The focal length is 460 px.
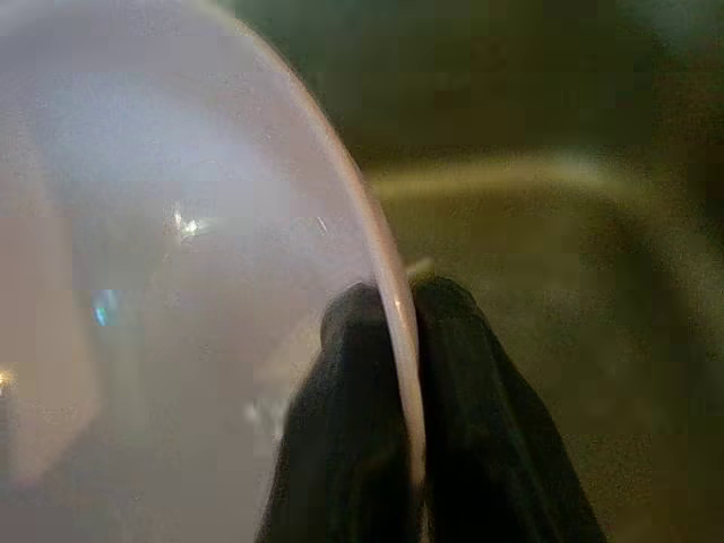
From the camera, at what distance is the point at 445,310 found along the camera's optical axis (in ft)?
0.227

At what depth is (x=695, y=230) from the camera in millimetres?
260

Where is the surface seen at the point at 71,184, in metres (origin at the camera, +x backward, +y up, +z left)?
(-0.121, 0.022, 0.078)

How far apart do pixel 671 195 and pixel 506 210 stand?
9.6cm

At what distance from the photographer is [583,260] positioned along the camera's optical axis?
288mm

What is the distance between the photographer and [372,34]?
0.240 m

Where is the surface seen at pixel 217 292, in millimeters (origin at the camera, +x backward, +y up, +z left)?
(-118, -7, 38)

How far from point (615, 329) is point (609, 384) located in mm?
34

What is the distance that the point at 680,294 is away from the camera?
0.258m

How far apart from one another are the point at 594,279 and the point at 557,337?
0.049m

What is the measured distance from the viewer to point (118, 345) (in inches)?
5.07

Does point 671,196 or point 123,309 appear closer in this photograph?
point 123,309

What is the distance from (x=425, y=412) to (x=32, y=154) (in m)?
0.121

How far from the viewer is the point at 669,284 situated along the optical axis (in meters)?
0.264

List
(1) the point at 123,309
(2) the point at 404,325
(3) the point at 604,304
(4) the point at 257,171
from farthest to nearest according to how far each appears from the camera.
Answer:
(3) the point at 604,304 > (1) the point at 123,309 > (4) the point at 257,171 > (2) the point at 404,325

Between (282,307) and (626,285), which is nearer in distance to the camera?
(282,307)

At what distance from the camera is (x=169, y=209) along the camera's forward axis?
0.393 ft

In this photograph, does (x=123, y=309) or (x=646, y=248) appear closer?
(x=123, y=309)

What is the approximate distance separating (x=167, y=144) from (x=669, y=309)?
0.898 feet

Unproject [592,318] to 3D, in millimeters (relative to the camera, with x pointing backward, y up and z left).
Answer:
(-266, -31, -136)

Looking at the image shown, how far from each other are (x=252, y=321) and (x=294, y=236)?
0.026m

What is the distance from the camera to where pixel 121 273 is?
0.128 m

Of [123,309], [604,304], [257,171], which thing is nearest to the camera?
[257,171]
